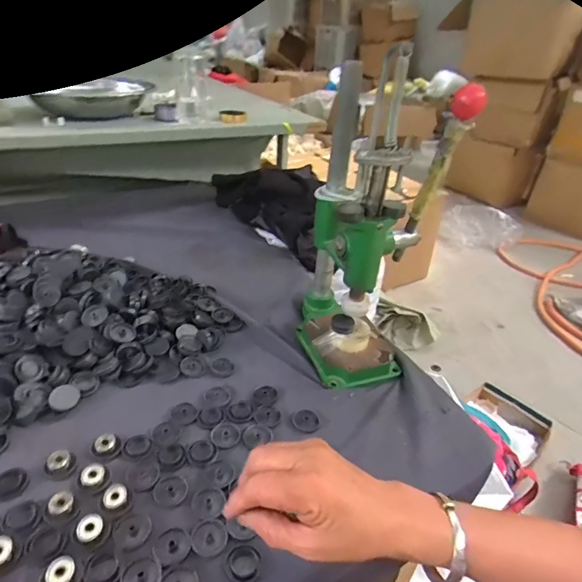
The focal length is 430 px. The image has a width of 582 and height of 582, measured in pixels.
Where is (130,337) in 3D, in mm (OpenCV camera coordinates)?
(-224, 64, 606)

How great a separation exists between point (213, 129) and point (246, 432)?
0.776m

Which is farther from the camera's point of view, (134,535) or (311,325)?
(311,325)

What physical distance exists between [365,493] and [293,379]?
29.6 cm

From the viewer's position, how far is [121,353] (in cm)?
58.3

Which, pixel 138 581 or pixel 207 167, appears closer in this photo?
pixel 138 581

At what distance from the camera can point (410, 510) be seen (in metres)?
0.310

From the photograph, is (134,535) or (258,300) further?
(258,300)

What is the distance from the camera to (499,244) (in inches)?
89.21

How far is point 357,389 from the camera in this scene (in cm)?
59.1

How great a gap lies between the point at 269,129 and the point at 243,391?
2.437 ft

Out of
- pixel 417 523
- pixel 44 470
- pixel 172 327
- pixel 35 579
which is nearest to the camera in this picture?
pixel 417 523

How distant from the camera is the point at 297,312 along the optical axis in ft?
2.379

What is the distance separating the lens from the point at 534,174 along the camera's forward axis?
8.055 ft

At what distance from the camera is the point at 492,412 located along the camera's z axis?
3.889 ft

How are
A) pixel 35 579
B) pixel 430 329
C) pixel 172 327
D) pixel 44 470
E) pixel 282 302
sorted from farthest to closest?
1. pixel 430 329
2. pixel 282 302
3. pixel 172 327
4. pixel 44 470
5. pixel 35 579

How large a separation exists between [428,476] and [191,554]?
0.286 m

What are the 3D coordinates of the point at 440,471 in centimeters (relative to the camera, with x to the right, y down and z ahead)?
(18.2, 22.0, 52.8)

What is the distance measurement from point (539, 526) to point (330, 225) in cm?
41.5

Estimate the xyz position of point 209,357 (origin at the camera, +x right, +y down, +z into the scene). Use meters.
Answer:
(-0.116, 0.094, 0.616)

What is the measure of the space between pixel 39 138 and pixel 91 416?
2.362 ft

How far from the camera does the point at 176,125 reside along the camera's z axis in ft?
3.375

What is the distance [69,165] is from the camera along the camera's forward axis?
101.2cm
